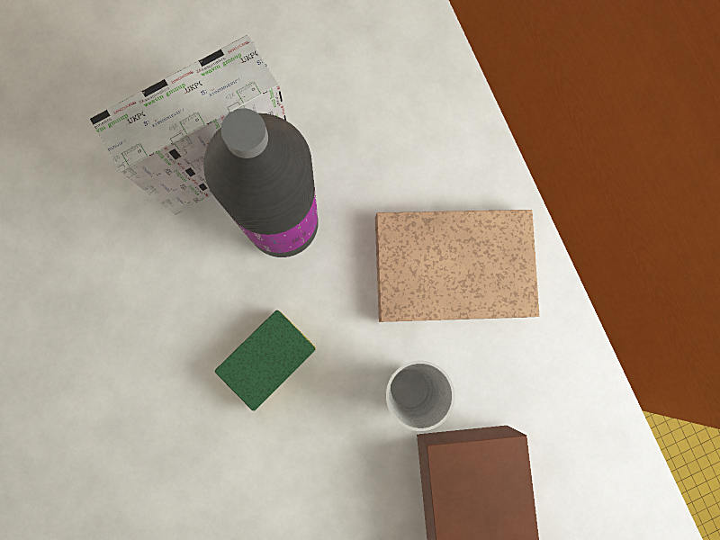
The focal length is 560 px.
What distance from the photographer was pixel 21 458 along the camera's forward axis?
639 millimetres

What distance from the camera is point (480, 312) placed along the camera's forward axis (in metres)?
0.66

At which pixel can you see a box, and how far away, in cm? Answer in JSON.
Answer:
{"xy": [185, 121], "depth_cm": 50.9}

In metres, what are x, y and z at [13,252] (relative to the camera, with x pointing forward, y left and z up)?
(0.666, 0.412, 0.021)

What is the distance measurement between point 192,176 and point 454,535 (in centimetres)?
47.1

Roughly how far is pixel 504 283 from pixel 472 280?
0.04 m

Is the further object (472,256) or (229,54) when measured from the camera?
(472,256)

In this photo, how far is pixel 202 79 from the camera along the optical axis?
20.24 inches

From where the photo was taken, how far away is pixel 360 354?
2.210 feet

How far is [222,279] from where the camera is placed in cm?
67.5

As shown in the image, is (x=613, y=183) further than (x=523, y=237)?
Yes

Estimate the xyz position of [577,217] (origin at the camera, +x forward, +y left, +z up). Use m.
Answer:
(1.208, -0.469, 0.114)

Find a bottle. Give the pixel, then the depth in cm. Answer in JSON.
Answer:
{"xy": [264, 181], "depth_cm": 42.0}

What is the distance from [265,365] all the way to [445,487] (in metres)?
0.24

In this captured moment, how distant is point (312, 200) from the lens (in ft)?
1.73

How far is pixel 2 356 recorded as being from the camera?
0.65 meters

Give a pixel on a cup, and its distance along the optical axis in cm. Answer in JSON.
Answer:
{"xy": [420, 395], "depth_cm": 66.8}

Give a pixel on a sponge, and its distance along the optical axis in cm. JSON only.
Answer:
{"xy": [265, 360], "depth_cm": 63.5}

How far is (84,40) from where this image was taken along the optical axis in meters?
0.70

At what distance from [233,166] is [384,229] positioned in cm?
28.4

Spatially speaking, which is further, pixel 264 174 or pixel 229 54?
pixel 229 54
